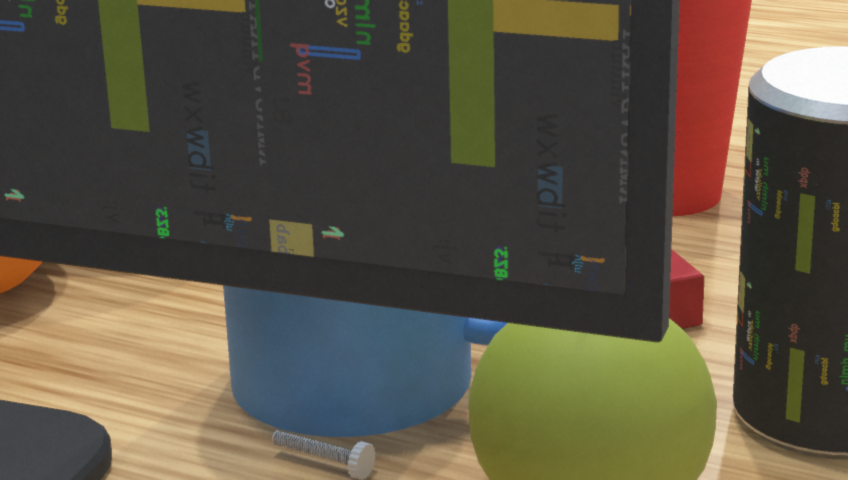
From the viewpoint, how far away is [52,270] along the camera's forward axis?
2.365 ft

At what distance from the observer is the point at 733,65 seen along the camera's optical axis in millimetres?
734

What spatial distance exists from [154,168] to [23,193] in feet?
0.133

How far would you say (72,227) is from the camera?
17.71 inches

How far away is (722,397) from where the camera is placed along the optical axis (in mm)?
607

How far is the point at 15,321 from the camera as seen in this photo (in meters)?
0.677

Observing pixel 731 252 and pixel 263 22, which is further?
pixel 731 252

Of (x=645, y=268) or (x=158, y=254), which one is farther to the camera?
(x=158, y=254)

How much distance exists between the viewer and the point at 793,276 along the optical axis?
544 millimetres

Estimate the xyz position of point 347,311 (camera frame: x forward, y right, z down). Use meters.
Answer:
(0.569, -0.025, 0.023)

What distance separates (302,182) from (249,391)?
0.193m

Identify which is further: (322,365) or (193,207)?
(322,365)

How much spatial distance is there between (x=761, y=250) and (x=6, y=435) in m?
0.254

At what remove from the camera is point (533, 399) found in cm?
49.8

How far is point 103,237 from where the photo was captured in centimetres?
44.8

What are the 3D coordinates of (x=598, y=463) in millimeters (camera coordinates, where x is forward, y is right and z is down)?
(493, 50, 63)

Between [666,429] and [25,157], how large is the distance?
0.194 meters

